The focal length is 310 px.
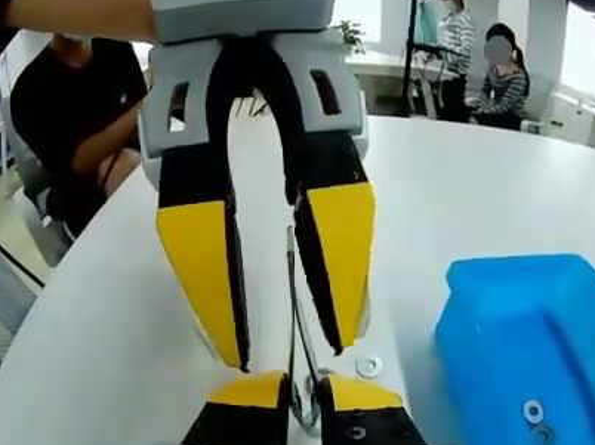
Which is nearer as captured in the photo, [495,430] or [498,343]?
[495,430]

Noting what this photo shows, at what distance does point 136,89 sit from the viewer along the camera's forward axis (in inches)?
31.03

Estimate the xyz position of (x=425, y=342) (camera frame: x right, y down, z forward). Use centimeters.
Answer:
(7.9, 7.4, 17.1)

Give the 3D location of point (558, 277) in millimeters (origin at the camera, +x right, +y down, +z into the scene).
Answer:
(179, 36, 156)

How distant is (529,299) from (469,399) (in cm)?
9.3

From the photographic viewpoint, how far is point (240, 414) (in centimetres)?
7.4

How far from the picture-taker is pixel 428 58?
1.704 m

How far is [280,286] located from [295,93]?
0.469 ft

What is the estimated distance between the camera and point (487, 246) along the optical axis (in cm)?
24.6

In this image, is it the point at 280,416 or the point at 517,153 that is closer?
the point at 280,416

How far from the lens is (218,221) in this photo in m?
0.083

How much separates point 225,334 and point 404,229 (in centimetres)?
22.6

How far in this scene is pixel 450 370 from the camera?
14.6 cm

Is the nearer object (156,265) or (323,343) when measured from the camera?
(323,343)

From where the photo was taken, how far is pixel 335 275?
8.4 cm

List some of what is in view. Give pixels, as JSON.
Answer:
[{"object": "tweezers", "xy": [293, 289]}]

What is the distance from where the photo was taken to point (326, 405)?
82mm

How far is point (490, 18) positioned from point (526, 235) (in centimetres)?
455.1
